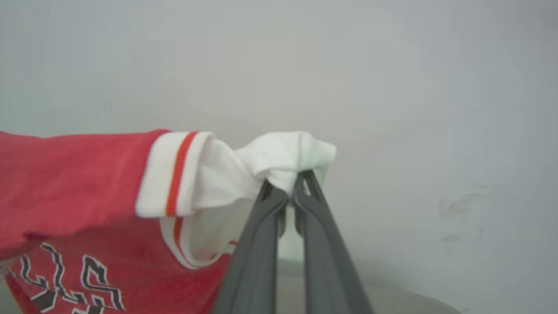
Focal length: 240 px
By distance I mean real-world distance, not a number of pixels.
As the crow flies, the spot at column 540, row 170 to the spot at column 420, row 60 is 34.4 centimeters.
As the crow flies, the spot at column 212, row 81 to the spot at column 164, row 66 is 9.2 centimeters.
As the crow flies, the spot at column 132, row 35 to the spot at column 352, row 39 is 38.5 centimeters.
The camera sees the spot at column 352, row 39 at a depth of 38.6 centimeters.
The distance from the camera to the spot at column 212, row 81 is 44.2 centimeters.
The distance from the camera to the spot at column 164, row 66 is 44.1 centimeters.
